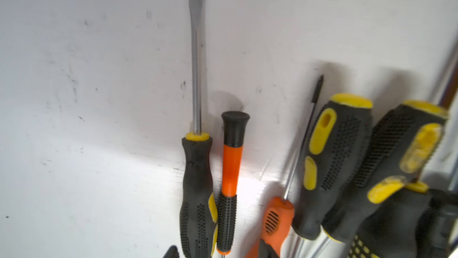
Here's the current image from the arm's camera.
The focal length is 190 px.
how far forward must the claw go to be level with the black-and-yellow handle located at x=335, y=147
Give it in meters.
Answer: 0.018 m
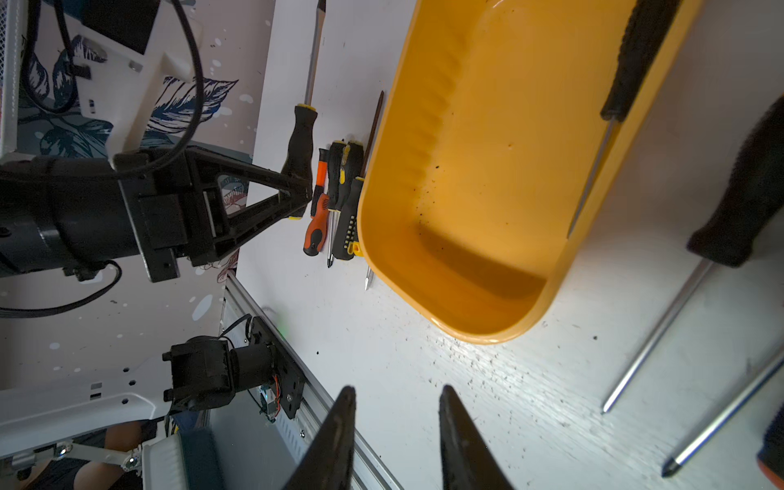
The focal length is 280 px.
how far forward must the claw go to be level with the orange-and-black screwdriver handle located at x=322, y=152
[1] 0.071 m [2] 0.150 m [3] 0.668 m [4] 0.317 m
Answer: [4]
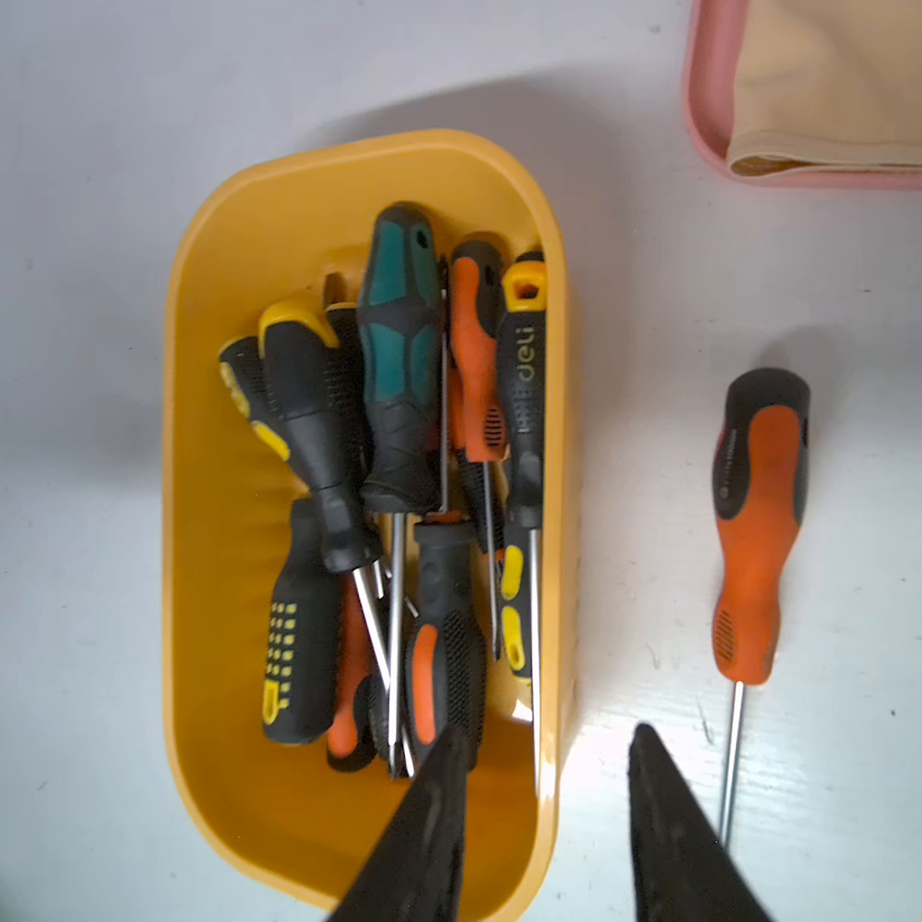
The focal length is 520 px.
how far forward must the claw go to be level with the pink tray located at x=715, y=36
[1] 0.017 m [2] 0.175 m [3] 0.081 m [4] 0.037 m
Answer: [2]
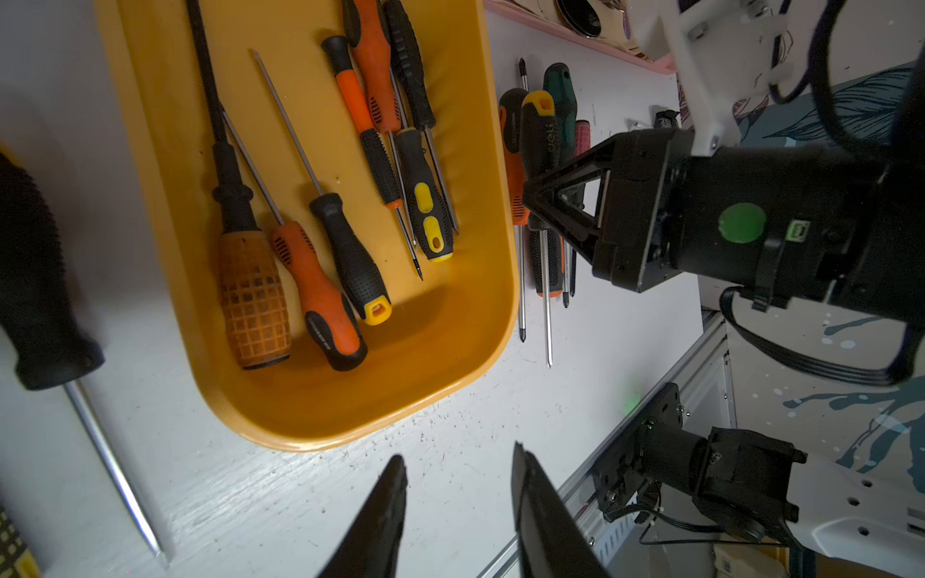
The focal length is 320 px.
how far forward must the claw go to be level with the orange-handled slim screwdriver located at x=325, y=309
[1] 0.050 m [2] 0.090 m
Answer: [2]
